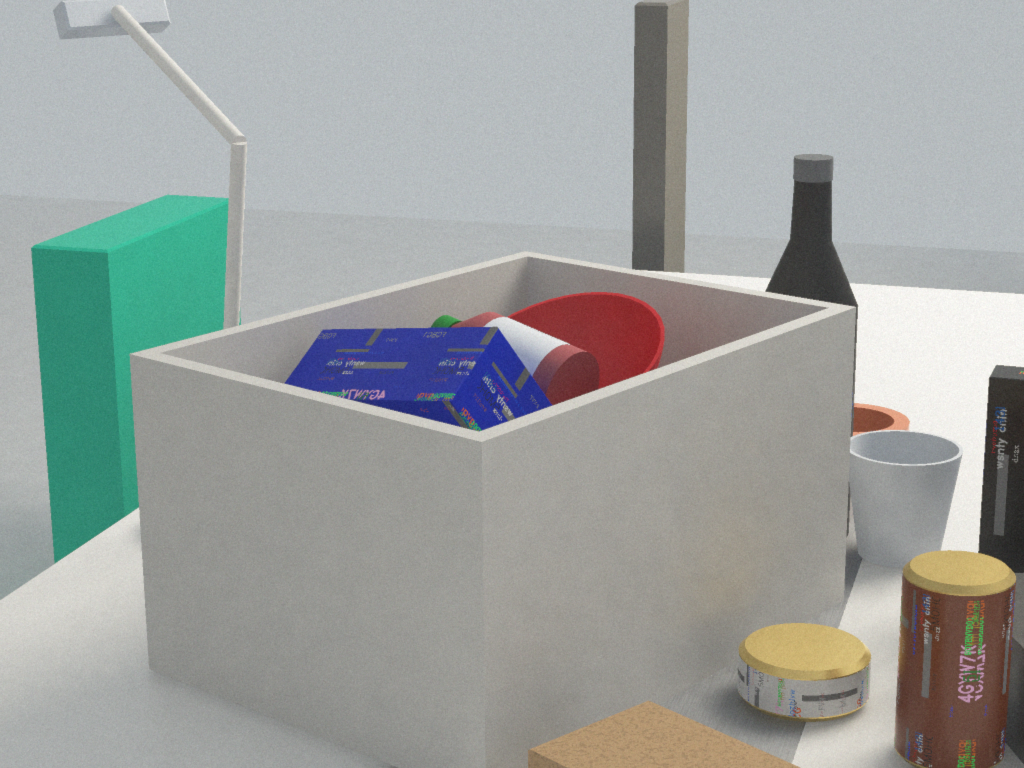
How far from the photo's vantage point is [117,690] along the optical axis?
1319 mm

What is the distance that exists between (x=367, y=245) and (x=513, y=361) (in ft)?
15.351

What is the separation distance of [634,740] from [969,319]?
4.100 ft

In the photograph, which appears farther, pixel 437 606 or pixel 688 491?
pixel 688 491

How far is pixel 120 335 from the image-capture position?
2.948 m

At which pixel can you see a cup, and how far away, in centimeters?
(901, 493), 149.3 centimeters

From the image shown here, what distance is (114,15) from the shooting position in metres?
1.625

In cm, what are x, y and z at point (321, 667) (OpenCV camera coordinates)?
(-11.7, 17.5, 123.2)

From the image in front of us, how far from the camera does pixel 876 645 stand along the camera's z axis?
1.381m

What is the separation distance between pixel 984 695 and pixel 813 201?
46.7 centimetres

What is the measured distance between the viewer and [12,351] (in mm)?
4771

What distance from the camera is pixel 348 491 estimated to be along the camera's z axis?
118.2 centimetres

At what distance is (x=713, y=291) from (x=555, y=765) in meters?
0.464

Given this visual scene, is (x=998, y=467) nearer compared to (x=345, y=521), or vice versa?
(x=345, y=521)

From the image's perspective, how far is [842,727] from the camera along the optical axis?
1.258m

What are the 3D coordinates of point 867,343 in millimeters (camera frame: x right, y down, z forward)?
(385, -44, 2166)

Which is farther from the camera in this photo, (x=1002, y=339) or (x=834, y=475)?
(x=1002, y=339)

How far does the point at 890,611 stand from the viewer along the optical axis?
144.0cm
